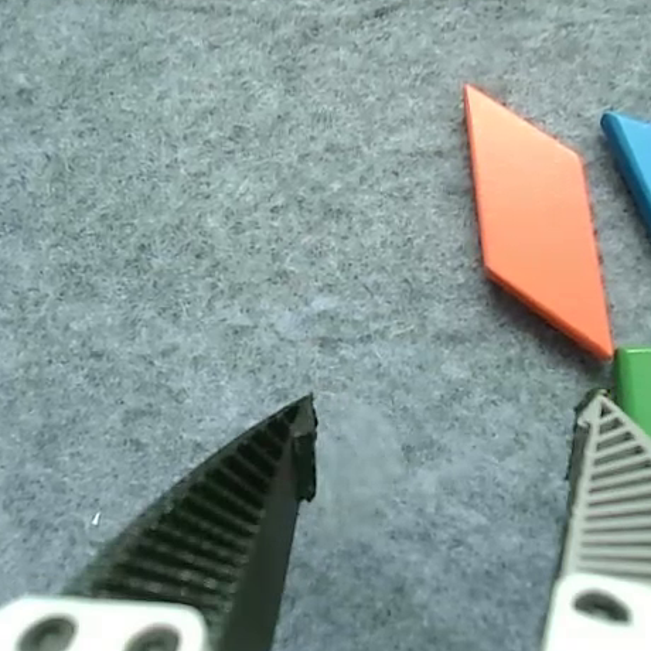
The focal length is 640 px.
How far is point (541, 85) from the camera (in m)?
0.164
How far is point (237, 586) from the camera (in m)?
0.082
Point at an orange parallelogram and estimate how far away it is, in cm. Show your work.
Pixel: (538, 242)
Endpoints: (480, 231), (590, 213)
Span in the image = sqrt((590 - 480)**2 + (231 - 213)**2) = 111 px
Physical span ~ 2.5 cm
Depth = focal length * physical span / span in the image = 640 * 2.5 / 111 = 14.4 cm
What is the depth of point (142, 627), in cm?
7.1
